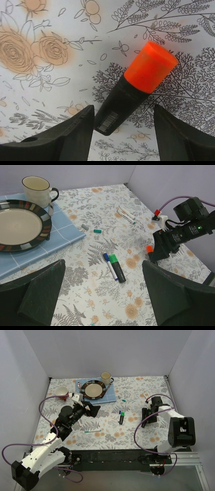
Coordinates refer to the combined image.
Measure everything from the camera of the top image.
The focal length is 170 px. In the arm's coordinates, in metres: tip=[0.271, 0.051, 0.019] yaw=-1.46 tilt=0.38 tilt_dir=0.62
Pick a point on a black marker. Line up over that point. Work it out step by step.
Black marker: pixel (120, 103)
Going straight down, the gripper lands at: (124, 108)
Offset right in the image ≈ -0.002 m
Offset up in the image ≈ 0.012 m
Image right, in the arm's axes = (cos(yaw), sin(yaw)) = (cos(-1.46), sin(-1.46)) = (0.111, -0.994)
Image up, in the arm's axes = (-sin(yaw), cos(yaw)) = (0.994, 0.111)
Move = offset right × image right + offset up × image up = -0.002 × (0.111, -0.994) + 0.012 × (0.994, 0.111) = (0.012, 0.003) m
New position = tip + move = (0.271, 0.051) + (0.012, 0.003) = (0.283, 0.054) m
Length of the move = √(0.012² + 0.003²) = 0.012 m
Lined up to begin with (within 0.02 m)? 0.012 < 0.02, so yes
